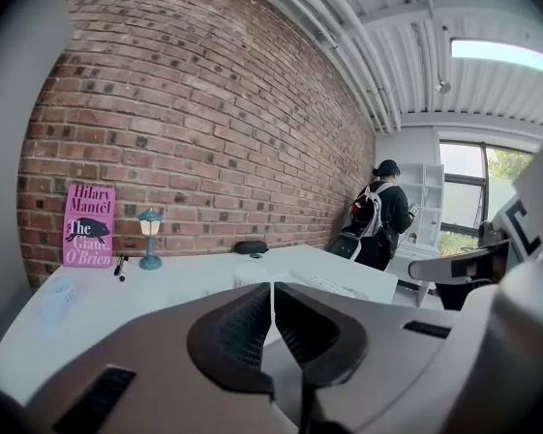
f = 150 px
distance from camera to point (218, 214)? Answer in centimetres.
Close to 59.9 centimetres.

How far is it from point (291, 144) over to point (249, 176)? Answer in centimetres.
36.5 centimetres

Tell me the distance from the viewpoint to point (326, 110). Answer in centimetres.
It's about 101.5 centimetres away.

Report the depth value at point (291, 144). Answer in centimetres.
Looks like 81.5 centimetres.

